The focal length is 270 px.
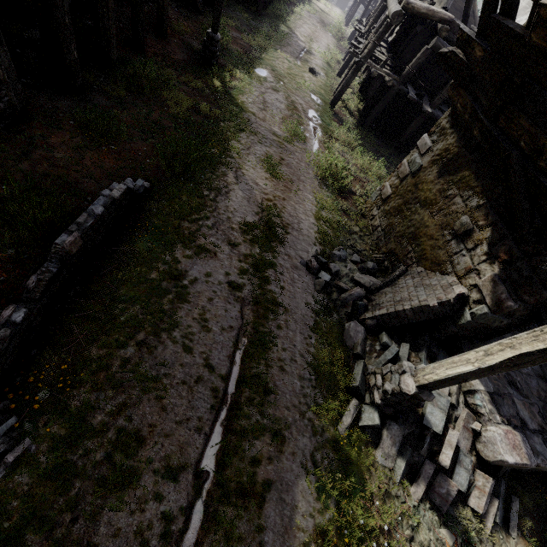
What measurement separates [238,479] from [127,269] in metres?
3.76

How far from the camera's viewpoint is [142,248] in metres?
5.43

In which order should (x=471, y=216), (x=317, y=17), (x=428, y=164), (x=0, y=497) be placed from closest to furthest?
1. (x=0, y=497)
2. (x=471, y=216)
3. (x=428, y=164)
4. (x=317, y=17)

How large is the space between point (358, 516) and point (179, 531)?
102 inches

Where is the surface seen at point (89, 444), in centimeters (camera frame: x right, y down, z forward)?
(-224, 209, 333)

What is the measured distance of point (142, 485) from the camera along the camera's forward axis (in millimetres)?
3281

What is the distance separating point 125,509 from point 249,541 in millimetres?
1561

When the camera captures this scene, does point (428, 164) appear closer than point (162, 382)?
No

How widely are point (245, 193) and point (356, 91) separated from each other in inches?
743

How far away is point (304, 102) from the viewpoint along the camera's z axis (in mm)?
14602

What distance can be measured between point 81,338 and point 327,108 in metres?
16.8

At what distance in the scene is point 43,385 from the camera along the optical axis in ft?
11.8

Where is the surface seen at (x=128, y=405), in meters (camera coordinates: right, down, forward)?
(-1.96, 1.79, 3.71)

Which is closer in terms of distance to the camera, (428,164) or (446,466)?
(446,466)

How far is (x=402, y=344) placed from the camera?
6047 millimetres

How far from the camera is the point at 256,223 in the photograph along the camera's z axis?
7.08 metres

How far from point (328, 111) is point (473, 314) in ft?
47.1

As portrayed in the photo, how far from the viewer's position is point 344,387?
17.6ft

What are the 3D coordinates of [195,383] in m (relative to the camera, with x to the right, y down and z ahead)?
(-1.21, 1.70, 4.24)

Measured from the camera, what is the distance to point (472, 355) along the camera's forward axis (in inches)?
152

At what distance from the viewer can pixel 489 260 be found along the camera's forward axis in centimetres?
554

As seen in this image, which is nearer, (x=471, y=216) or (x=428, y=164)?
(x=471, y=216)

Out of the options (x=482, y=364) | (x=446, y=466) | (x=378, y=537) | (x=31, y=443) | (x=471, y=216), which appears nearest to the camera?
(x=31, y=443)
